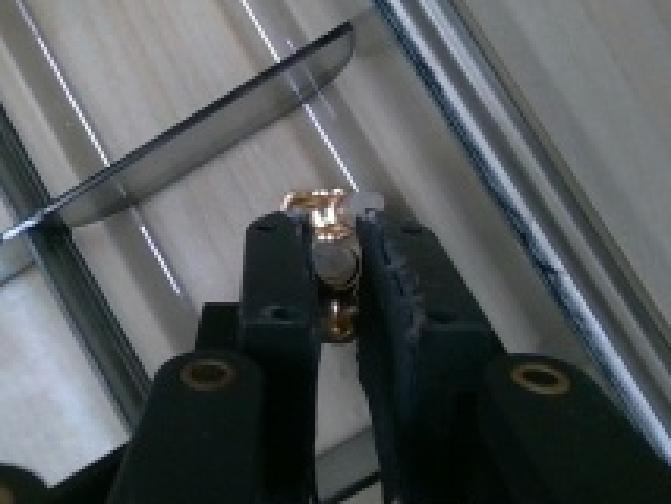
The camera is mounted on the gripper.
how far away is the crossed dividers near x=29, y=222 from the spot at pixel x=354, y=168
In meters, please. 0.057
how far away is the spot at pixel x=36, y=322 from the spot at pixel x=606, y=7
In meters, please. 0.119
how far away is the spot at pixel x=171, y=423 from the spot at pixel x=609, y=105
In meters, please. 0.098
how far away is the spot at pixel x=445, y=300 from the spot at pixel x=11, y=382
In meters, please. 0.091
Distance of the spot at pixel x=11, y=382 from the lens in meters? 0.127
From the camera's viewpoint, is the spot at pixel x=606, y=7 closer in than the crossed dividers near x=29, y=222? No.
